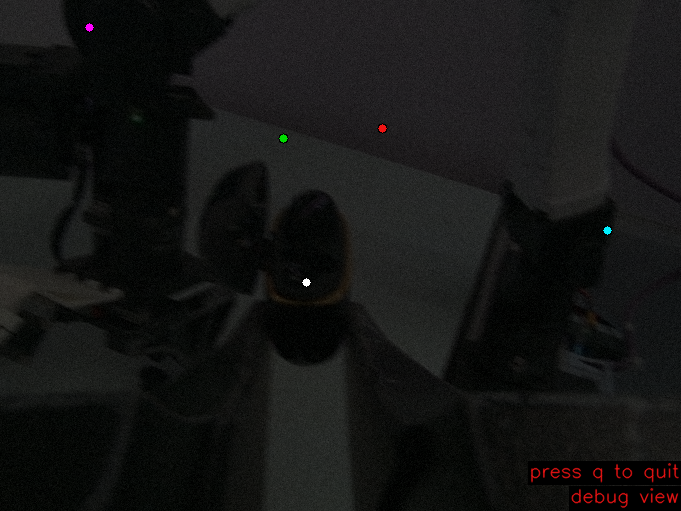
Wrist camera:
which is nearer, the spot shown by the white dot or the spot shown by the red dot the spot shown by the white dot
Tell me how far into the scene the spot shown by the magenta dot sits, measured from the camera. 21.1 centimeters
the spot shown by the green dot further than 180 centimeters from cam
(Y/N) N
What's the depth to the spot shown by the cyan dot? 37.0 centimeters
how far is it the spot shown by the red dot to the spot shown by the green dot 16.4 centimeters
